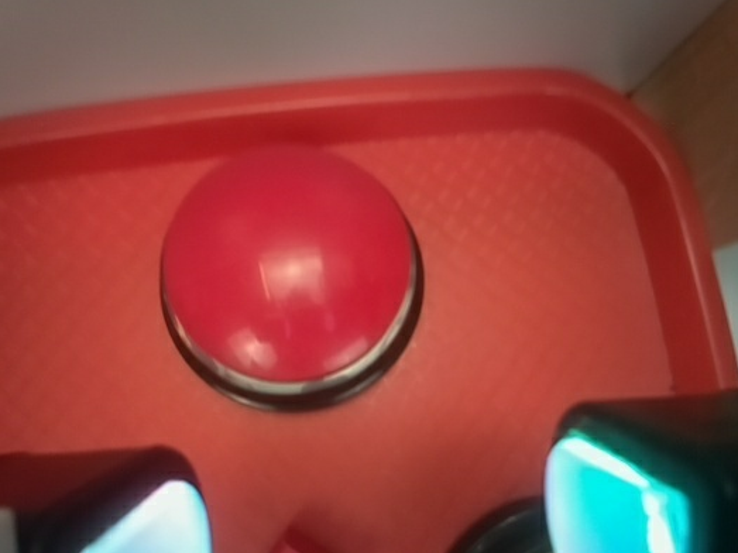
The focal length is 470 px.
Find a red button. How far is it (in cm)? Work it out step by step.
Position in the image: (294, 263)
Edges: (165, 303), (413, 243)
Apparent span = √((413 − 165)² + (303 − 243)²) = 255 px
True span ≈ 7.3 cm
Depth = focal length × true span ÷ apparent span = 470 × 7.3 ÷ 255 = 13.5 cm
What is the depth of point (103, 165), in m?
0.162
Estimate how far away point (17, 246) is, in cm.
15.5
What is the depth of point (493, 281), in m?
0.173
